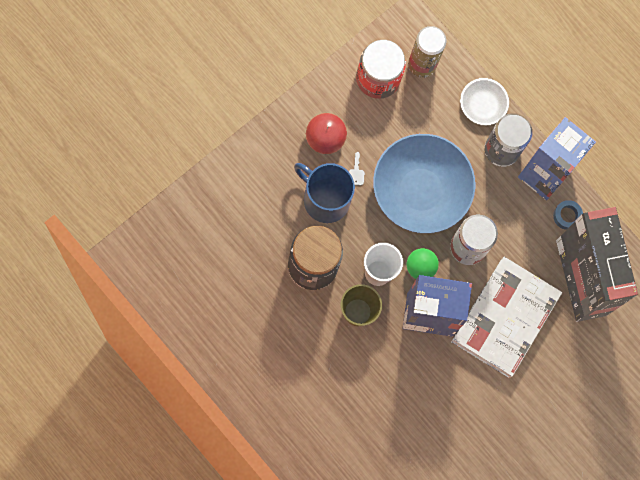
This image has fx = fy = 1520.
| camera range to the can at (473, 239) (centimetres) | 260 |
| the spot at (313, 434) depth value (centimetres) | 263 |
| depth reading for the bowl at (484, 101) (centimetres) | 278 |
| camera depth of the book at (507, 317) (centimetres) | 267 |
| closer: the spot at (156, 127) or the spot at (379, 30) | spot at (379, 30) |
